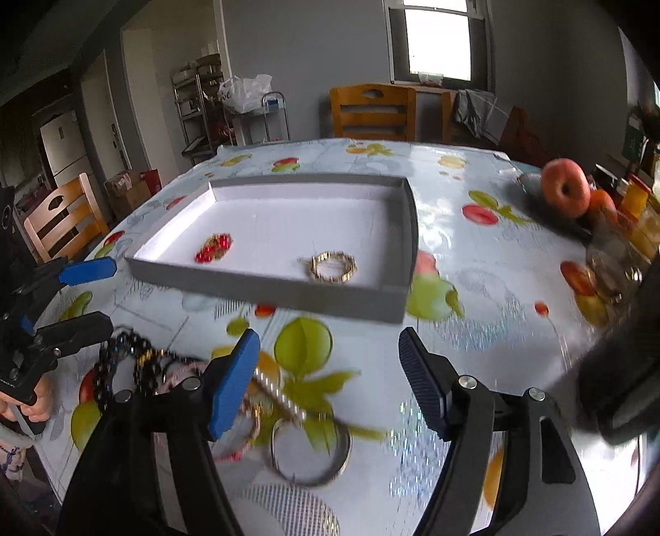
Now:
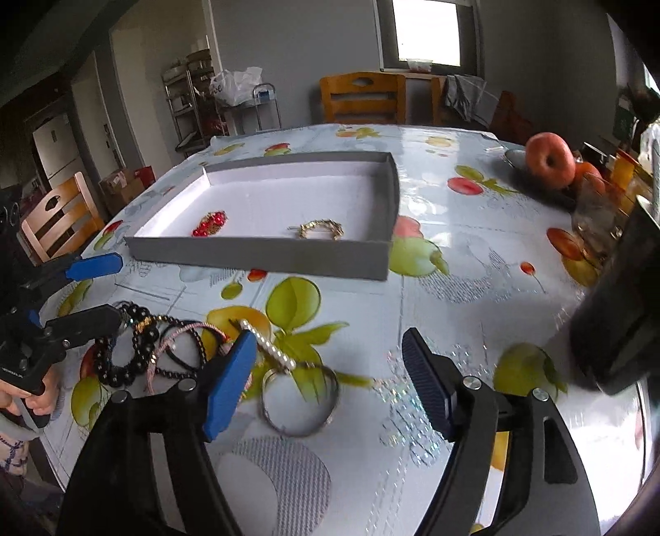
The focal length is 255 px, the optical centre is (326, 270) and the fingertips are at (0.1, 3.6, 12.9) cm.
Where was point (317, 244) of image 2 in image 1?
[331, 288]
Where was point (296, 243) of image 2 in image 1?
[308, 283]
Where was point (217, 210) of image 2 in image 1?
[222, 232]
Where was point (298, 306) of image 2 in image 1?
[309, 351]
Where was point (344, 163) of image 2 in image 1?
[357, 186]
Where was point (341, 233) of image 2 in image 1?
[354, 268]
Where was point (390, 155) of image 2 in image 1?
[405, 181]
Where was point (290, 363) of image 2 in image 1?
[301, 414]
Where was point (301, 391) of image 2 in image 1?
[312, 443]
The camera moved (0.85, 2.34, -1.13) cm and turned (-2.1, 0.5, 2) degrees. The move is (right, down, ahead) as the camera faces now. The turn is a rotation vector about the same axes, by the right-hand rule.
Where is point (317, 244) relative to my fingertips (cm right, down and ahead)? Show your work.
Same point in image 1: (331, 288)
Lens distortion: small
Corrected for the turn = (331, 288) rotated by (2.1, -0.5, -2) degrees = (329, 278)
Parallax in y = 278 - 244 = 34 px
Pixels from centre = 278 - 270 = 8 px
Depth = (focal length * move down - pixels from centre * move ahead) / parallax = (255 * 2.34 - 8 * (-1.13)) / 34 = (596.7 - (-9.04)) / 34 = 605.74 / 34 = 17.8 cm
Right of the camera = (x - centre x) * depth / focal length = (317 - 326) * 17.8 / 255 = -0.6 cm
Down from the camera = (y - centre y) * depth / focal length = (244 - 270) * 17.8 / 255 = -1.8 cm
Offset = (right, down, depth) - fingertips = (-0.6, -1.8, 17.8) - (0.1, 3.6, 12.9) = (-0.7, -5.4, 4.9) cm
Would the fingertips close on that exact spot? no
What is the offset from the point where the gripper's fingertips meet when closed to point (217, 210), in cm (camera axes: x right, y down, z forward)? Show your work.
Same point in image 1: (222, 232)
Lens distortion: too large to triangulate
Estimated depth ≈ 30.9 cm
Right of the camera ≈ -14.5 cm
Down from the camera ≈ -8.1 cm
Offset = (right, down, depth) - fingertips = (-14.5, -8.1, 30.9) - (0.1, 3.6, 12.9) = (-14.6, -11.7, 18.0) cm
Would the fingertips close on that exact spot? no
